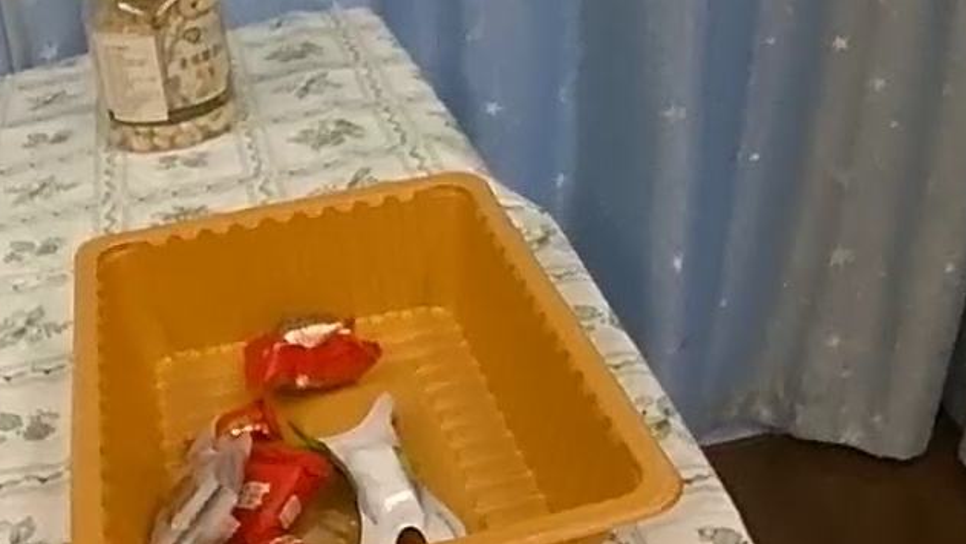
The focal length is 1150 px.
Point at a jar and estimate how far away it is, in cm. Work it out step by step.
Pixel: (159, 42)
Opposite edges: (91, 52), (225, 30)
Apparent size = √((225 − 91)² + (52 − 30)²) = 136 px
True size ≈ 9.5 cm
Distance from the camera = focal length × true size ÷ apparent size = 1150 × 9.5 ÷ 136 = 80.3 cm
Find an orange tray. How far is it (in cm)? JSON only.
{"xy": [118, 417], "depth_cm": 48.4}
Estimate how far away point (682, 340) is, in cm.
133.2
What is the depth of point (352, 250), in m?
0.590
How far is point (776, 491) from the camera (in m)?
1.546
